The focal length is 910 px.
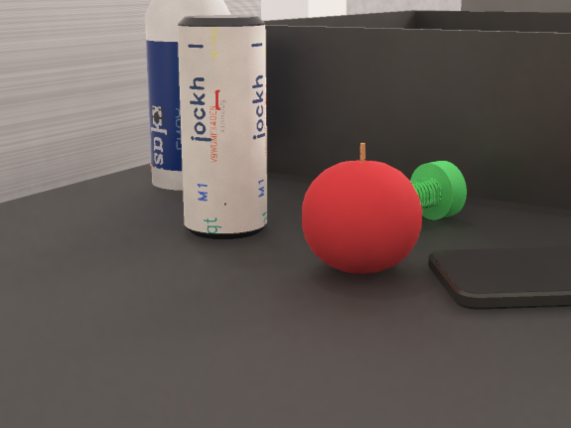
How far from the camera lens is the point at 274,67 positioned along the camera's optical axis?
73.2 centimetres

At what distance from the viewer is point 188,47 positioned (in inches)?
21.03

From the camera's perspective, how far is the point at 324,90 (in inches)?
28.04

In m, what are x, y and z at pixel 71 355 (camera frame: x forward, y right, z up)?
(0.388, -0.091, -0.060)

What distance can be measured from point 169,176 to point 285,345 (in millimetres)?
320

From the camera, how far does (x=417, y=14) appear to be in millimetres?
1074

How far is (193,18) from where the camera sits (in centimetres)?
53.2

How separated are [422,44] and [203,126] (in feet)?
0.670

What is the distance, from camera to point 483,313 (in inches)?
17.08

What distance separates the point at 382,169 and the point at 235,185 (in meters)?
0.109

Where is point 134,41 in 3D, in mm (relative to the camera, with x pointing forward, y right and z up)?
(1018, -170, 194)

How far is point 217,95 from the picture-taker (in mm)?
534

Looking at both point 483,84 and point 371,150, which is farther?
point 371,150

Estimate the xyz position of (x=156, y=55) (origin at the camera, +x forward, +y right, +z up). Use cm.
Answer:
(67.4, -9.6, 11.8)

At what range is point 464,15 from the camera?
1044 millimetres

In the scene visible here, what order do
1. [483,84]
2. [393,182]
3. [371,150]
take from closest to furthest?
[393,182], [483,84], [371,150]

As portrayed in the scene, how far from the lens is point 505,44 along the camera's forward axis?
24.70 inches

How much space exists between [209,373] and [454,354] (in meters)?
0.105

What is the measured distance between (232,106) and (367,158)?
19.4 cm

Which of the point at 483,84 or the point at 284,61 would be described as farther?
the point at 284,61

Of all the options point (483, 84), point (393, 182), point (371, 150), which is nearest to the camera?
point (393, 182)

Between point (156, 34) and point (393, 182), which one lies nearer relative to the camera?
point (393, 182)

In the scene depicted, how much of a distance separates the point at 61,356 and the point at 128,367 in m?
0.033
